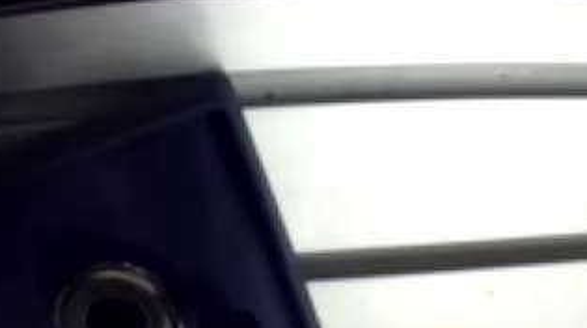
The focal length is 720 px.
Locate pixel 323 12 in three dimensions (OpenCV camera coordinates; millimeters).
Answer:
(7, -37, 170)

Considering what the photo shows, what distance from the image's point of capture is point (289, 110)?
0.177 metres

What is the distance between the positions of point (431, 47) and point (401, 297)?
0.071 metres

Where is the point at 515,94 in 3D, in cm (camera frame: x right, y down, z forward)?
(5.9, -1.9, 18.3)

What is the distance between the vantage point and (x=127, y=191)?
6.83 inches

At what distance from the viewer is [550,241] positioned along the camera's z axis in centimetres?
20.3

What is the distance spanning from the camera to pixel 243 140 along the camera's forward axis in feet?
0.531

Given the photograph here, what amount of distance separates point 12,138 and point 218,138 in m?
0.053

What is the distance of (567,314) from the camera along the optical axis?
0.677 ft

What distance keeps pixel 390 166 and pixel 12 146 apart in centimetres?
9.7

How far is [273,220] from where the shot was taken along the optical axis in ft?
0.573

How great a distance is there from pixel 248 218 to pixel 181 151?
24 mm

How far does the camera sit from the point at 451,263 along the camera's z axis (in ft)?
0.652

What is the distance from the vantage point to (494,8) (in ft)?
0.567

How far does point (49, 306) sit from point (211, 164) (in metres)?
0.059

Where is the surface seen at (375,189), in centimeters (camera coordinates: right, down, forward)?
(2.1, 0.6, 18.6)

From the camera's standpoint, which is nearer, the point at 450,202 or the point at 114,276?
the point at 114,276

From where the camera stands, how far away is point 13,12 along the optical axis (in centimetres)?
16.4

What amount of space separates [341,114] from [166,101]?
4.4cm

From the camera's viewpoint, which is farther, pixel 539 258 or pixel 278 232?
pixel 539 258

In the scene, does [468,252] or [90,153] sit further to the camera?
[468,252]
